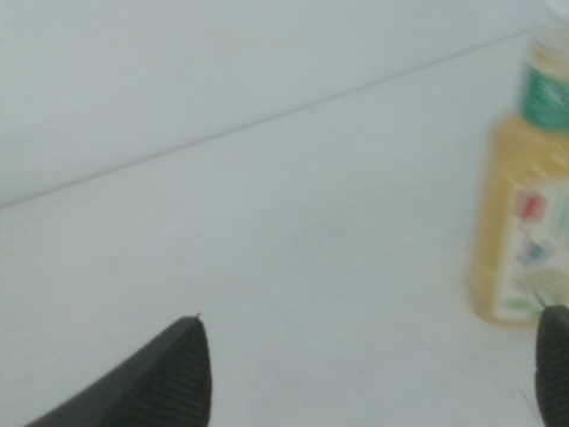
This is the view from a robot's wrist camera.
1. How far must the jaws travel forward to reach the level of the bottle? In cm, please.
13.8
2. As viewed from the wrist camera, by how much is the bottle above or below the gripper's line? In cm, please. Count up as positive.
+1.2
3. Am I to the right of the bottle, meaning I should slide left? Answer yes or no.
No
